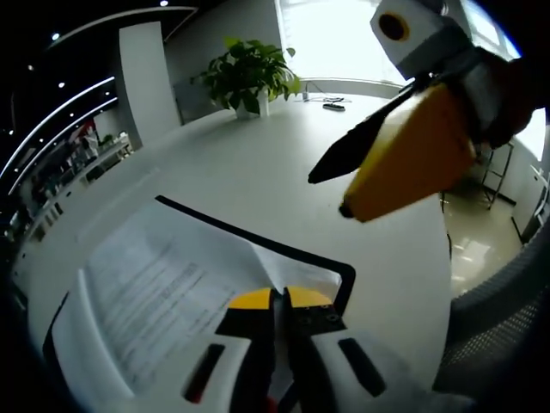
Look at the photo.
- Do you think pixel (369, 89) or the potted plant near (250, 77) is closer to the camera?
- the potted plant near (250, 77)
- Along the viewing direction, how far away is pixel (318, 186), in cm?
- 22.9 cm
- Please tell me whether pixel (129, 175) or pixel (363, 291) is farther from the camera.
- pixel (129, 175)
- Range to pixel (307, 146), in cm?
- 33.8 cm
- Tell me the distance between pixel (369, 89) and the potted plant near (250, 77). Report lengths in cm.
- 176.8 cm
- For my depth test, please say which of pixel (193, 65) and pixel (363, 287) is the farther object.
- pixel (193, 65)
- dist pixel (363, 291) to pixel (129, 175), in cm?
- 63.3 cm
- Any idea how far pixel (363, 287) is from pixel (193, 65), in cm?
- 361.7 cm
